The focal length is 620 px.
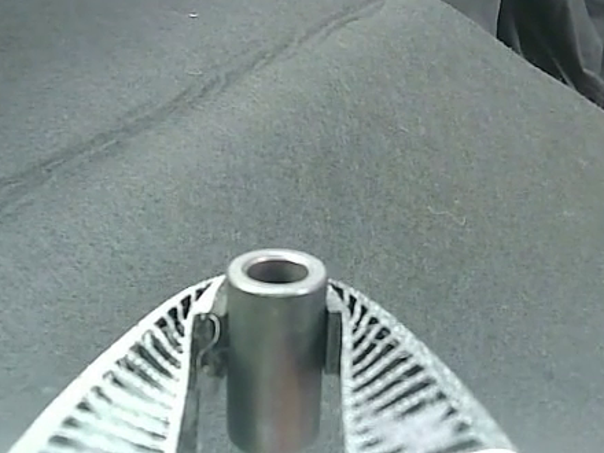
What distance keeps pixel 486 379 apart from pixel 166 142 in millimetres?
179

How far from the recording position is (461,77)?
1.257ft

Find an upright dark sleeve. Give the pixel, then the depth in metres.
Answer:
(273, 352), 0.122 metres

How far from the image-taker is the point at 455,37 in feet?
1.347

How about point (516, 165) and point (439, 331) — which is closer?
point (439, 331)

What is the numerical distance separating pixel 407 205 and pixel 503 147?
0.272 ft

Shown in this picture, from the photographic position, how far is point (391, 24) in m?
0.406

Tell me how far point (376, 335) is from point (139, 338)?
0.042 m

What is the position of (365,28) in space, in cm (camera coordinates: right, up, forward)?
(4.1, 12.8, 39.6)

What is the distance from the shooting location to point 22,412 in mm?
209

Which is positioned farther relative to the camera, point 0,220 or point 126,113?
point 126,113

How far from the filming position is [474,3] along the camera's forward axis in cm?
64.4

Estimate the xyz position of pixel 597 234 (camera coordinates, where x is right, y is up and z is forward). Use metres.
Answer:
(0.153, -0.004, 0.319)

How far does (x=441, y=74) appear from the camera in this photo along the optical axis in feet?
1.247

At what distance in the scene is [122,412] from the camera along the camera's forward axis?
0.306 ft

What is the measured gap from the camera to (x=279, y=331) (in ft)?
0.394

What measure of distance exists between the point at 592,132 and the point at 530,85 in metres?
0.048
